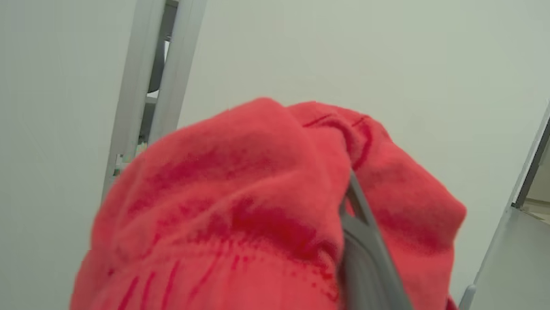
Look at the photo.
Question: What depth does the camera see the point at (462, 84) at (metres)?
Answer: ~0.721 m

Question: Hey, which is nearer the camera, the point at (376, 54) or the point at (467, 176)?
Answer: the point at (376, 54)

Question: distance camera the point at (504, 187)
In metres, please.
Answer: ~0.898 m

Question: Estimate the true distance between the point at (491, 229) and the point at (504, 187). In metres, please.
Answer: ~0.135 m

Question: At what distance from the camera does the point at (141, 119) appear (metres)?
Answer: ~0.535 m

